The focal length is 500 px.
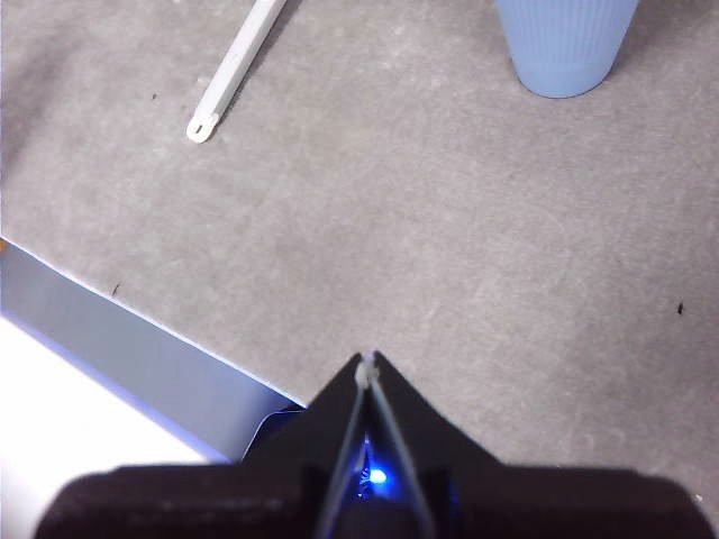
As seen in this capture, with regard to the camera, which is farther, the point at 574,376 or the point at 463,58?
the point at 463,58

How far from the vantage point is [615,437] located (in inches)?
9.59

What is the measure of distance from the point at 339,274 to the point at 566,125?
0.524 feet

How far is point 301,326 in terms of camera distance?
1.017 ft

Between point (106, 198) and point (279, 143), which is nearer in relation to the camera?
point (279, 143)

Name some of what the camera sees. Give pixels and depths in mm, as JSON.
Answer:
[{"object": "brush handle", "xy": [237, 70], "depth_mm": 378}]

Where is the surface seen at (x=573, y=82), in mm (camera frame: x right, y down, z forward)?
(113, -103, 282)

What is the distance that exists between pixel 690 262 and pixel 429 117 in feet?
0.56

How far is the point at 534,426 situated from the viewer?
25.5 cm

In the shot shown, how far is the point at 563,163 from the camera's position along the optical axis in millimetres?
289

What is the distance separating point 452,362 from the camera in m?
0.28

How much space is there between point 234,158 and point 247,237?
0.210ft

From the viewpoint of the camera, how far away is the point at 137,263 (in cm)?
36.2

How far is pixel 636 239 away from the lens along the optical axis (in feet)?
0.87

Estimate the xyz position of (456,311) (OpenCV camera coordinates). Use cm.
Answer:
(4.9, 2.5, 28.4)

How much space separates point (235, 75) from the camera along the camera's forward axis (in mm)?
378

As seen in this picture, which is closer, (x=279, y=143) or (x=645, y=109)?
(x=645, y=109)

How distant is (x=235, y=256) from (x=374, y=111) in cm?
13.5
